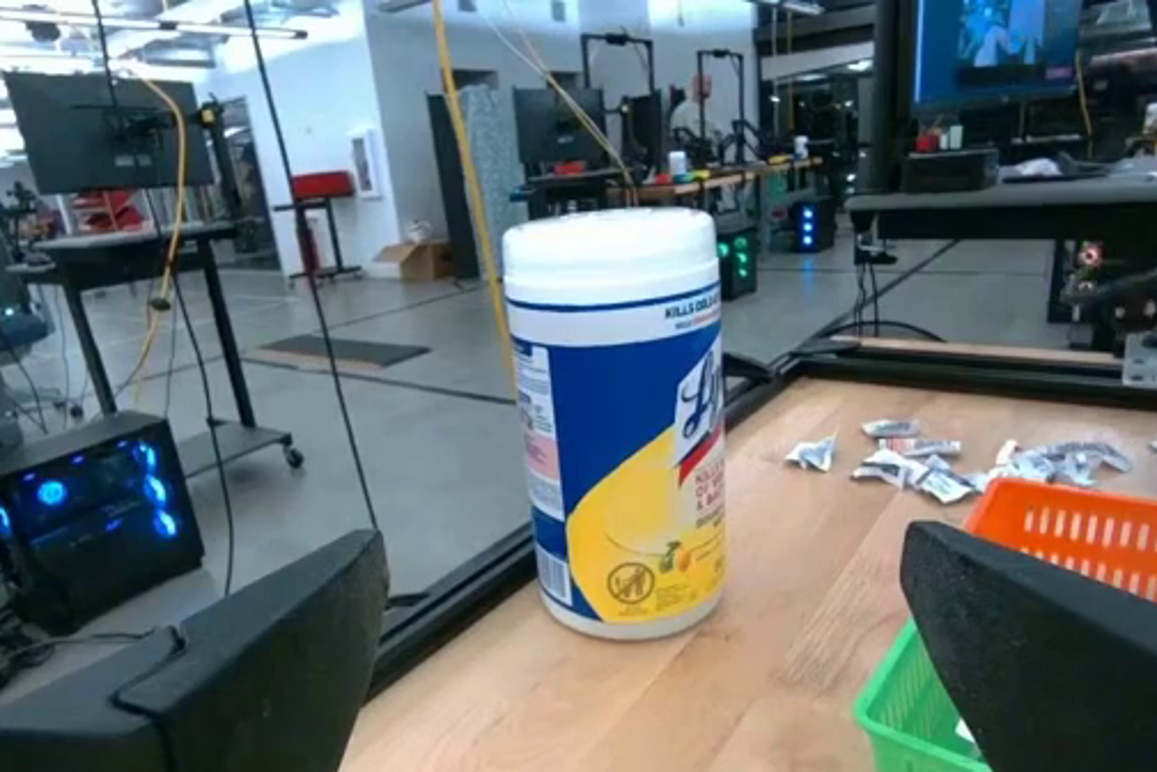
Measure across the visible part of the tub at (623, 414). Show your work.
Physical size ≈ 9.3 cm
Edge pixels: (523, 429), (721, 419)
Size in pixels = √((721 - 523)² + (429 - 419)²) = 198 px
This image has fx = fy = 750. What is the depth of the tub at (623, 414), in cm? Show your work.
Distance from the camera = focal length · physical size / size in pixels = 750 · 9.3 / 198 = 35.2 cm
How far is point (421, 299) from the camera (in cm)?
518.0
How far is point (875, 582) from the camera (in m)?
0.413
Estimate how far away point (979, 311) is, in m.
3.590
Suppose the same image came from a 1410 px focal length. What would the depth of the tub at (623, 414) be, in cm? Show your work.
Distance from the camera = focal length · physical size / size in pixels = 1410 · 9.3 / 198 = 66.2 cm
